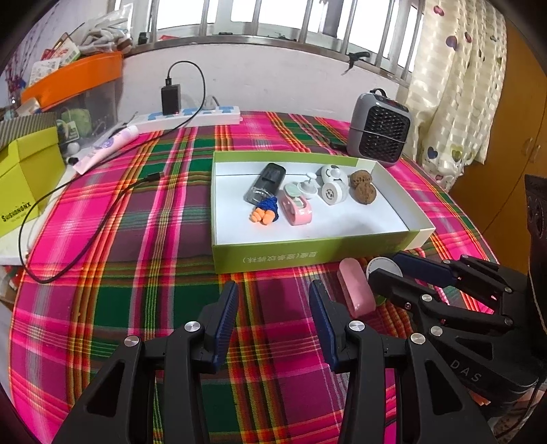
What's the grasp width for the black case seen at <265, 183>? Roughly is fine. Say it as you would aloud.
Three centimetres
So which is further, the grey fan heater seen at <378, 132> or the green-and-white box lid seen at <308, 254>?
The grey fan heater
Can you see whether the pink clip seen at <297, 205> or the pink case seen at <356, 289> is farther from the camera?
The pink clip
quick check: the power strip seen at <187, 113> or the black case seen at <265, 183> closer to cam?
The black case
